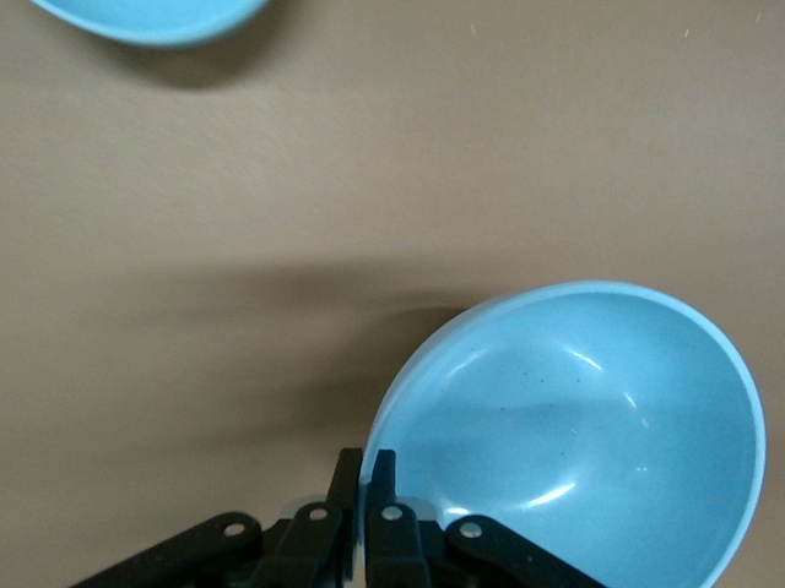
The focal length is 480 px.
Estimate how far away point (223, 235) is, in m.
0.263
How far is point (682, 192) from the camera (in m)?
0.329
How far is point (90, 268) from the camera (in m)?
0.250
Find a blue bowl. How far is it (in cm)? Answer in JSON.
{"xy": [584, 413], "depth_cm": 18.1}
